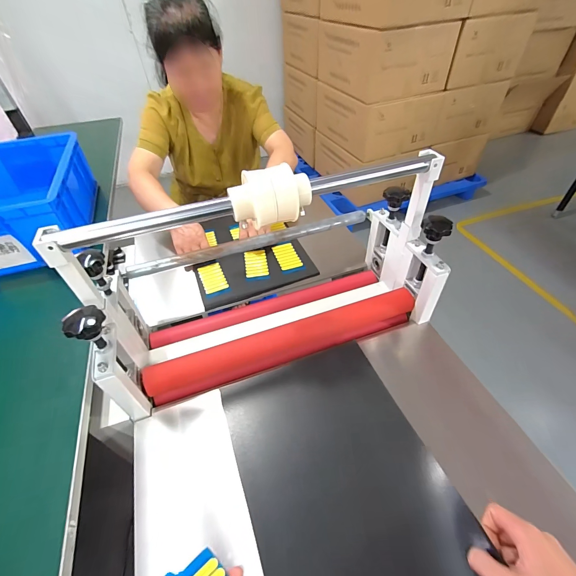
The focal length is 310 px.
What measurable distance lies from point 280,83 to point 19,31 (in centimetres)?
161.0

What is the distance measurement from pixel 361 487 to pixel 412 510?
0.07 metres

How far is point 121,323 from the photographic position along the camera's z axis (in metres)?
0.49

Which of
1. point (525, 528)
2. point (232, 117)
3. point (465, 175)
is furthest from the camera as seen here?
point (465, 175)

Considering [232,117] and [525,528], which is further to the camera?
[232,117]

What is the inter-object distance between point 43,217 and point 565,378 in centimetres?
183.2

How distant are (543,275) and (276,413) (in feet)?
5.47

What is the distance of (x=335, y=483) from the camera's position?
1.399 ft

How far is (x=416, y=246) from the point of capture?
0.56m

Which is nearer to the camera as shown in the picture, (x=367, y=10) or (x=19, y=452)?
(x=19, y=452)

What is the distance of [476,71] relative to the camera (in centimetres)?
163.0

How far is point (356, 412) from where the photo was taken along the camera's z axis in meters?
0.47

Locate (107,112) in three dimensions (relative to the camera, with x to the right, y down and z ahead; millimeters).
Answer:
(-1333, -1296, 2276)

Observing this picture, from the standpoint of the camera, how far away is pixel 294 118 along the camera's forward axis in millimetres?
2259

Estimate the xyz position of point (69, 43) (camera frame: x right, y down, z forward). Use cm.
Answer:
(-136.3, -152.2, 192.6)

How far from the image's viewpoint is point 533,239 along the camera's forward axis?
5.472 feet

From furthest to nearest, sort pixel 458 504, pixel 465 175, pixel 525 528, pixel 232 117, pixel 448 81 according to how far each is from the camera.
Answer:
pixel 465 175, pixel 448 81, pixel 232 117, pixel 458 504, pixel 525 528

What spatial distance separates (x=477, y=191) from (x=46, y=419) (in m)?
2.48

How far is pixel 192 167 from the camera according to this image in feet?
3.15

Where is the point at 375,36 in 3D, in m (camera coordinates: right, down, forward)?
(0.387, -1.108, 1.362)

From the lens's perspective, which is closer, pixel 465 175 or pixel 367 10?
pixel 367 10

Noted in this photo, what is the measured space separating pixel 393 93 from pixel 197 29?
1172mm

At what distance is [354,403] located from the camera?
484 mm
